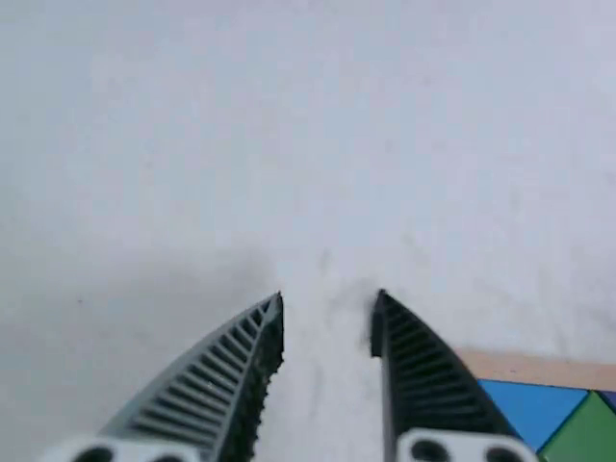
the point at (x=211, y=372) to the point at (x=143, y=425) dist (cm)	1.8
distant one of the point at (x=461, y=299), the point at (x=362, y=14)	point at (x=362, y=14)
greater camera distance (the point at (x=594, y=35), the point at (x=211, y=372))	point at (x=594, y=35)
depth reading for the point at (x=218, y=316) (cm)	16.2
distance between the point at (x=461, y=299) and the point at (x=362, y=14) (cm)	14.3
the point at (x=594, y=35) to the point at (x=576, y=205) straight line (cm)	10.3
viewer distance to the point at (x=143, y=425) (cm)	7.9
